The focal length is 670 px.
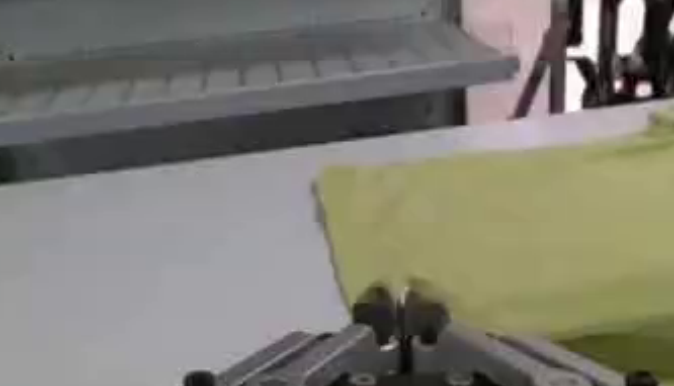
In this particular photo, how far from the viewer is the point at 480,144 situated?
52.3cm

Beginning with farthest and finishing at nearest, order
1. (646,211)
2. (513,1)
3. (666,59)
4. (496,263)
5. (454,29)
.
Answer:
(513,1)
(454,29)
(666,59)
(646,211)
(496,263)

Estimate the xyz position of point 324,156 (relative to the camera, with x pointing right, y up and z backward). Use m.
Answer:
(-0.009, 0.029, -0.529)

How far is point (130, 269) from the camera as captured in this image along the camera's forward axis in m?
0.392

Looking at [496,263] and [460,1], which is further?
[460,1]

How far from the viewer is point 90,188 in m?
0.509

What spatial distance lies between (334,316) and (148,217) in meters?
0.182

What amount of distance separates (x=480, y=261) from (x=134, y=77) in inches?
33.89

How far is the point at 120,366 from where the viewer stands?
31.1cm

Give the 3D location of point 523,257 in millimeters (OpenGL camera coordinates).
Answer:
(100, -34, -357)

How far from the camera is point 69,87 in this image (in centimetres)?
105.9

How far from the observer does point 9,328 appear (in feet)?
1.138

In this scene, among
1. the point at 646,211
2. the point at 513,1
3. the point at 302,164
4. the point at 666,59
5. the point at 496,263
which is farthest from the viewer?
the point at 513,1

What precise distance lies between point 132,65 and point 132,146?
0.683 ft

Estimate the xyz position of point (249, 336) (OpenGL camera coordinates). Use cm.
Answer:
(-4.1, -6.7, -32.2)

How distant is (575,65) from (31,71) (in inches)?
39.33

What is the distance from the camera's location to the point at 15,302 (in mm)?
371

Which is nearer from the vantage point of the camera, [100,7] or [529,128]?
[529,128]

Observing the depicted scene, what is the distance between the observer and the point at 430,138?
1.780 feet

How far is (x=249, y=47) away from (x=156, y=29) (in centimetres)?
21.1

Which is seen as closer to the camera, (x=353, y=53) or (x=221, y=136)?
(x=353, y=53)

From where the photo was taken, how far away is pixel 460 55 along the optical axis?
1039mm

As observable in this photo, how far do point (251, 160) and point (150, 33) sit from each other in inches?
32.89
